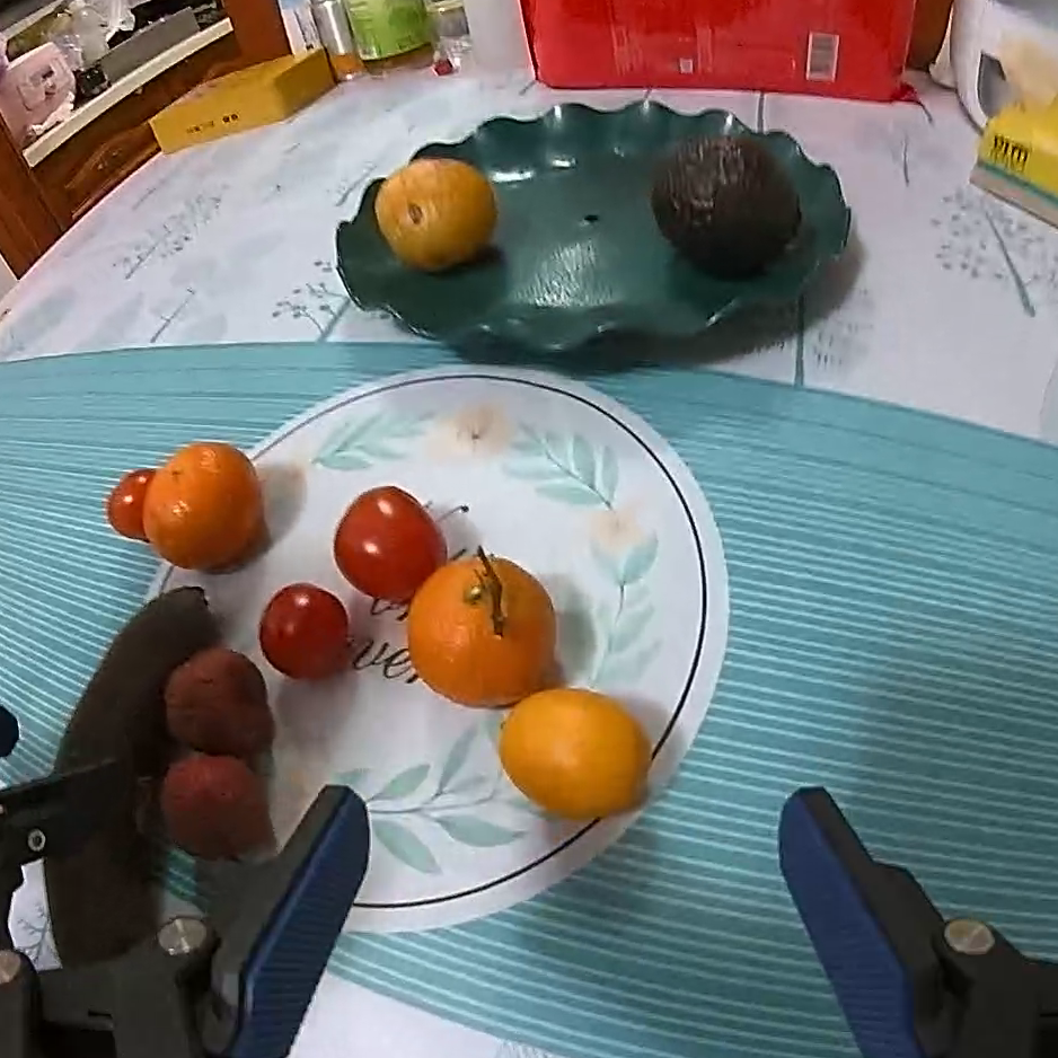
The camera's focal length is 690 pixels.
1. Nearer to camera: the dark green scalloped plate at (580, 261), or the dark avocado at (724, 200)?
the dark avocado
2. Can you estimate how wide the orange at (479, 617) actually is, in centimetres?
3.8 centimetres
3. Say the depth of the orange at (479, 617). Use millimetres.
168 millimetres
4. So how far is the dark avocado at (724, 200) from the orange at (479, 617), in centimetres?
18.9 centimetres
